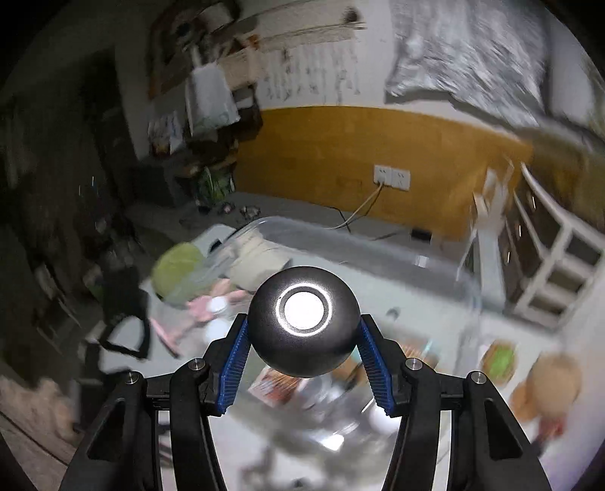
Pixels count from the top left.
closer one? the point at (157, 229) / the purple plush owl I can't find the purple plush owl in this picture.
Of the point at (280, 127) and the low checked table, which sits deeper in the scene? I don't see a low checked table.
i need the depth for the dark grey metal ball
I need it in cm. A rough figure will do. Looks like 10cm.
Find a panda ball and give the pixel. The camera can't see the panda ball from here.
